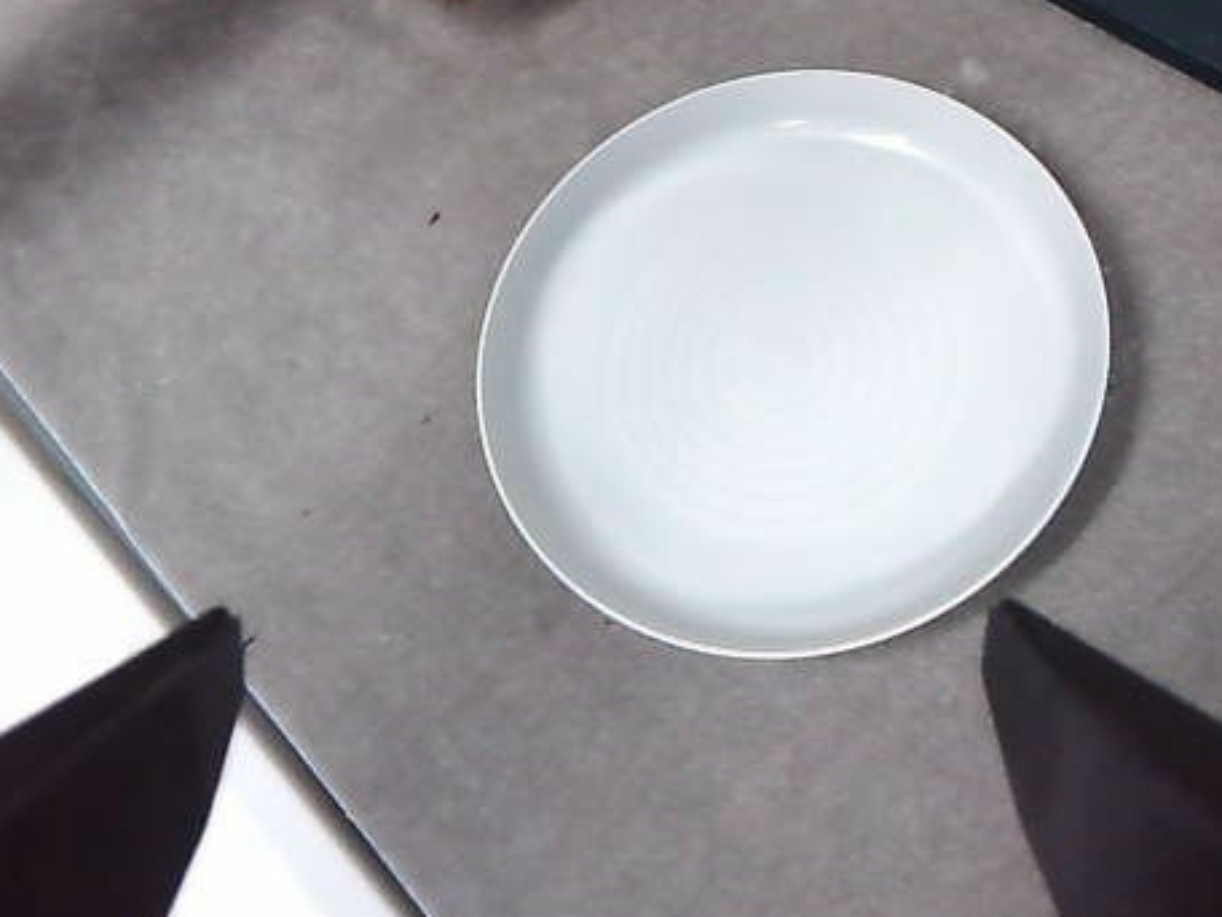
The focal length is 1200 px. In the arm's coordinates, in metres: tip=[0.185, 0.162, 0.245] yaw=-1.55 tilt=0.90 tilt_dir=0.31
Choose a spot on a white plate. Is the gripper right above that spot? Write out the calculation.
White plate: at (794, 360)
Where the gripper would land: (897, 850)
Error right in the picture ~ -0.016 m
Error up in the picture ~ 0.136 m
Picture right, in the arm's axes = (cos(yaw), sin(yaw)) = (cos(-1.55), sin(-1.55)) = (0.021, -1.000)
Picture up, in the arm's axes = (-sin(yaw), cos(yaw)) = (1.000, 0.021)
Move = error right * picture right + error up * picture up = -0.016 * (0.021, -1.000) + 0.136 * (1.000, 0.021) = (0.136, 0.019) m
Target = tip + move = (0.185, 0.162) + (0.136, 0.019) = (0.321, 0.181) m
Length of the move = sqrt(0.136**2 + 0.019**2) = 0.137 m
Lined up (within 0.02 m)? 0.137 >= 0.02, so no
